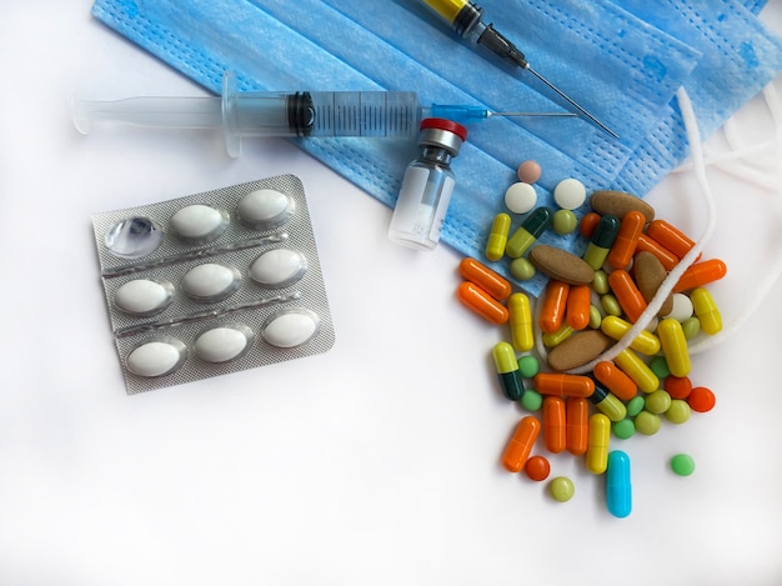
* **measured depth of the glass vial:** 27.5 cm
* **real distance the glass vial at [427, 185] to the syringe barrel at [324, 114]:** 3.8 cm
* **the syringe barrel at [324, 114] z-depth:** 27.8 cm
* **straight-line distance point [474, 361] to the syringe at [282, 114]:** 9.5 cm
